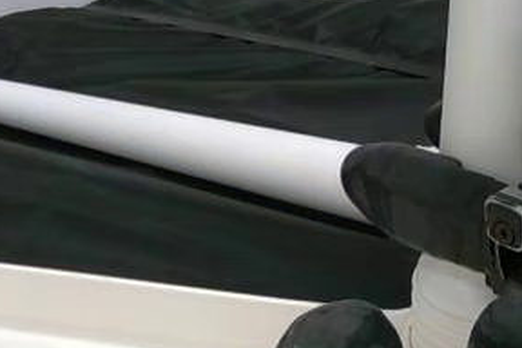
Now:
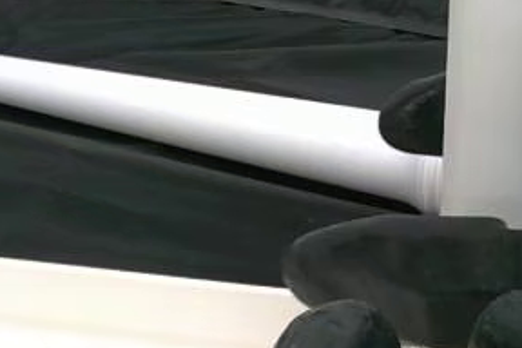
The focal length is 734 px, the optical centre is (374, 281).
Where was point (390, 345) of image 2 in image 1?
on the gripper
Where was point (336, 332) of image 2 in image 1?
on the gripper
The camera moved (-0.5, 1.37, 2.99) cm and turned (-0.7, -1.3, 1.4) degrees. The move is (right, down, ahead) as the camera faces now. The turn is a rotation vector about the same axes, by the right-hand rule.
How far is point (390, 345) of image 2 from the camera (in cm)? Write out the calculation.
Match in image 1: it moves with the camera, so can't triangulate
Estimated depth ≈ 9.0 cm
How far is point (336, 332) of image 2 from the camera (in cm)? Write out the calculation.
Match in image 1: it moves with the camera, so can't triangulate
Estimated depth ≈ 8.4 cm
